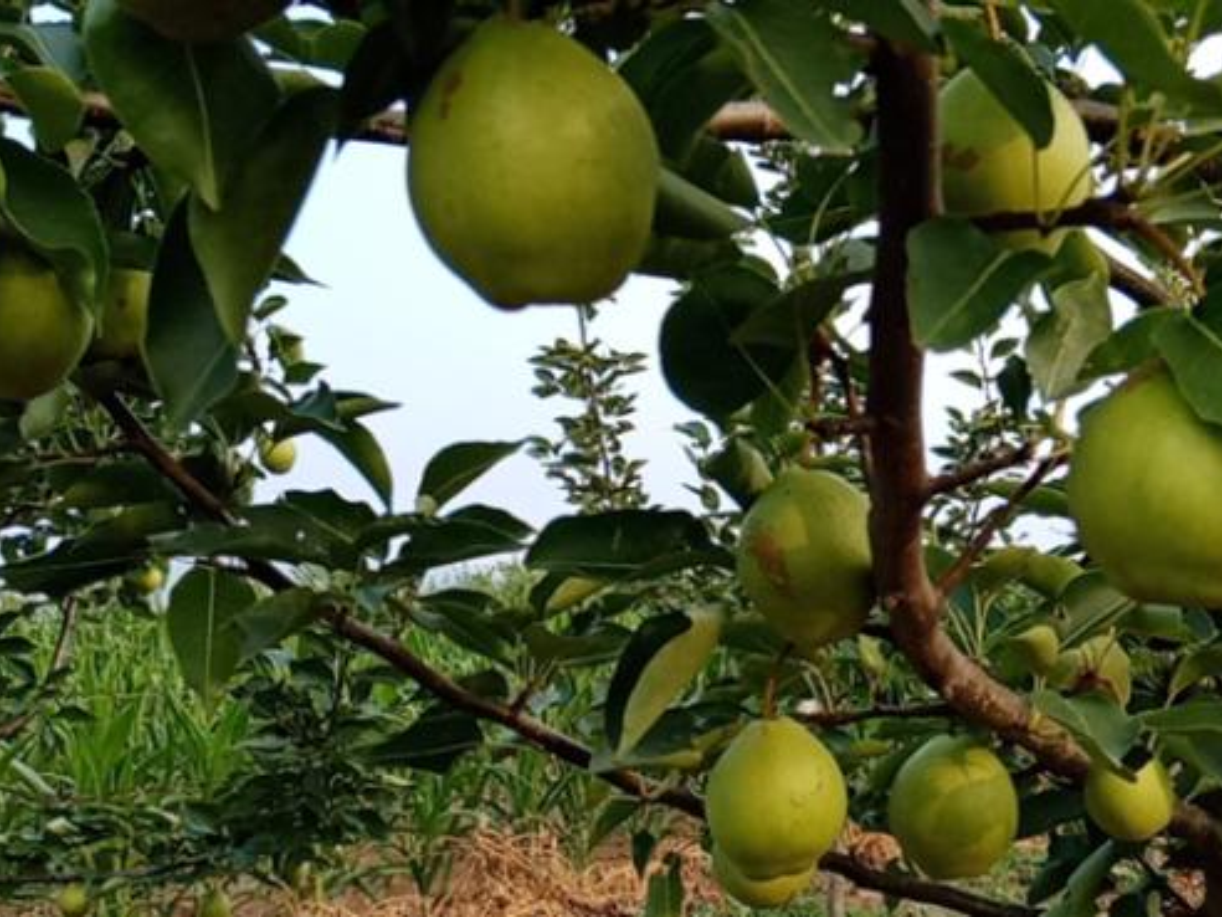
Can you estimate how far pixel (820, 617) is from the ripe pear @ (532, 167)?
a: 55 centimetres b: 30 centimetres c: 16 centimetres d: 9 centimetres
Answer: b
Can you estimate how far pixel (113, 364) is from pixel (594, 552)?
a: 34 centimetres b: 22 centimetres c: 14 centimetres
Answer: b
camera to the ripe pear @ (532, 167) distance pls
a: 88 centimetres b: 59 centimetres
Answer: b
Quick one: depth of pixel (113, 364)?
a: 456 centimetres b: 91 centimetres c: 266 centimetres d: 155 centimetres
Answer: b
